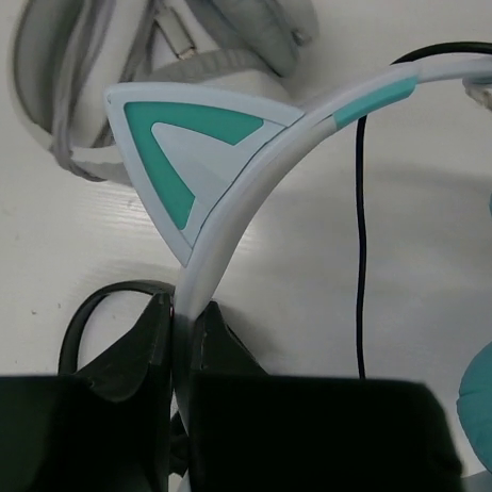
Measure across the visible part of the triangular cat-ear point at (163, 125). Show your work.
Actual span ~ 4.0 cm
Edge pixels: (112, 86), (233, 180)
Apparent span = sqrt((233 - 112)**2 + (180 - 86)**2) = 153 px
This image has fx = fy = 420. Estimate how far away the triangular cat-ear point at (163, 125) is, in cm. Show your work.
Distance = focal length * actual span / apparent span = 420 * 4.0 / 153 = 11.0 cm
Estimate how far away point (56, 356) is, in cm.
36.8
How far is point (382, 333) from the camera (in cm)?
31.6
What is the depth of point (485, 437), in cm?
15.8
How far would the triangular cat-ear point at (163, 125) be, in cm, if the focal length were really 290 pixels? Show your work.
Distance = focal length * actual span / apparent span = 290 * 4.0 / 153 = 7.6 cm
